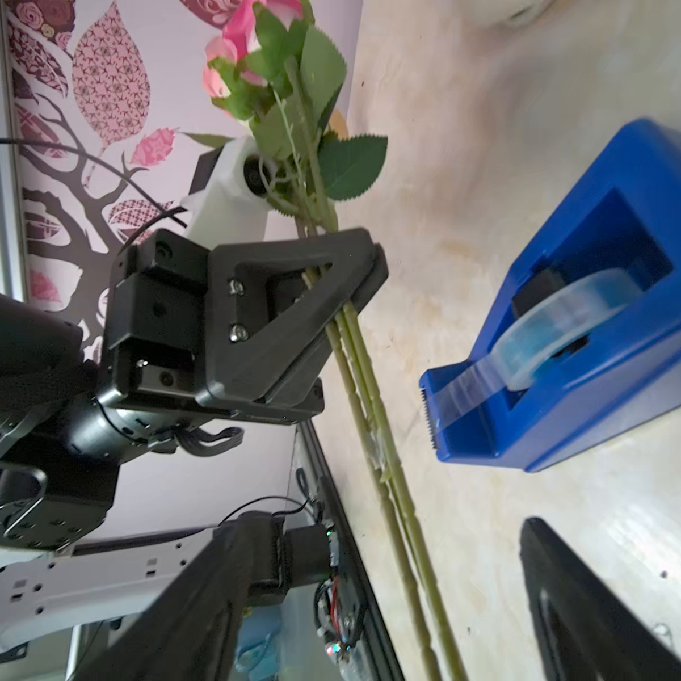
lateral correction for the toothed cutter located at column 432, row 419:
Right
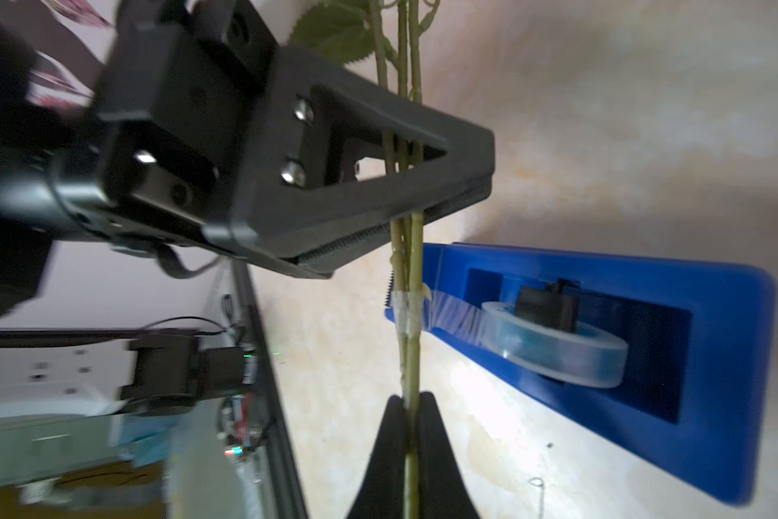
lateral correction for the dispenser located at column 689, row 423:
Right
